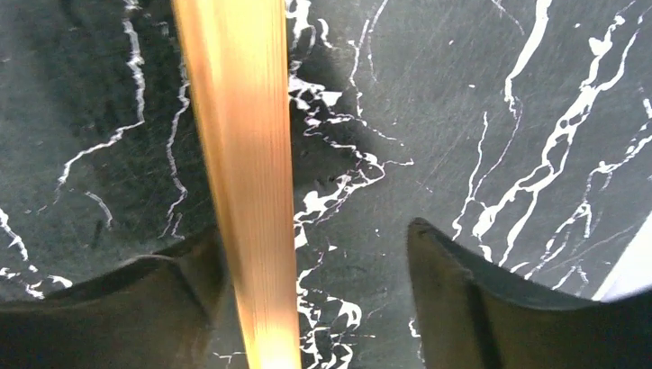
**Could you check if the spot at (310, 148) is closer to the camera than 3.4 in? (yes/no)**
no

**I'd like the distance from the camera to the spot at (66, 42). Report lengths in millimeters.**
101

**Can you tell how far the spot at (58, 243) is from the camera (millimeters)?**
136

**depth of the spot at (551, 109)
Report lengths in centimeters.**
16.8

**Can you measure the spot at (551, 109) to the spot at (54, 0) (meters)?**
0.181

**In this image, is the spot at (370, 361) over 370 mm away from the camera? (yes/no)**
no

